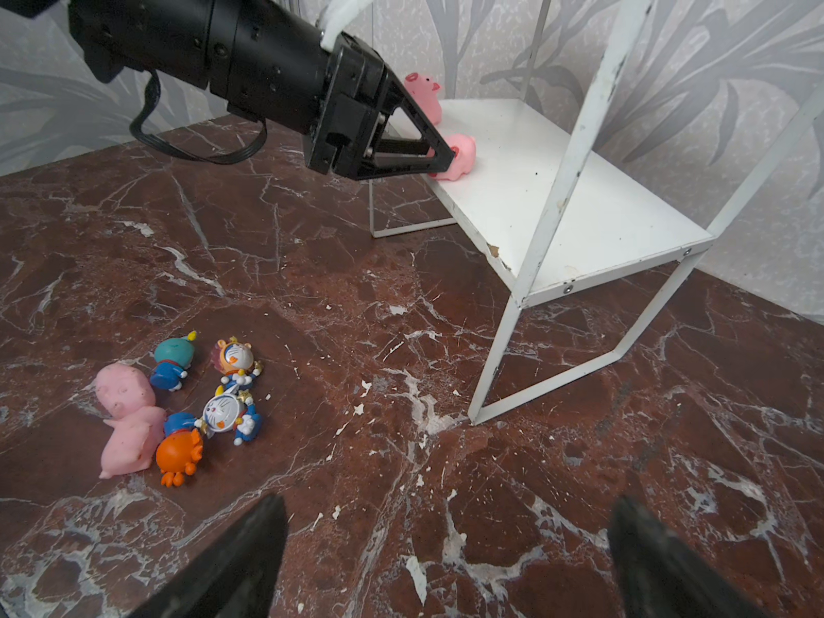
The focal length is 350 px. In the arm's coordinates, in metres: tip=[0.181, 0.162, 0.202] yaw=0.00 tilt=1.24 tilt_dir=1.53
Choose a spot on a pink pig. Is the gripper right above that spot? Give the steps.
Pink pig: pixel (419, 84)
Going straight down, the gripper lands at: (408, 607)
Offset right in the picture ≈ -0.017 m (measured parallel to the ground, though from here the point appears right of the landing spot)
Offset up in the picture ≈ 0.336 m
Picture right, in the arm's axes = (cos(yaw), sin(yaw)) = (cos(0.00), sin(0.00)) = (1.000, 0.000)
Picture up, in the arm's axes = (-sin(yaw), cos(yaw)) = (0.000, 1.000)
Move = offset right × picture right + offset up × picture up = -0.017 × (1.000, 0.000) + 0.336 × (0.000, 1.000) = (-0.017, 0.336) m
Goal = tip + move = (0.181, 0.162) + (-0.017, 0.336) = (0.164, 0.498) m
Distance to move = √((-0.017)² + 0.336²) = 0.336 m
Lined up (within 0.02 m)? 0.336 ≥ 0.02, so no
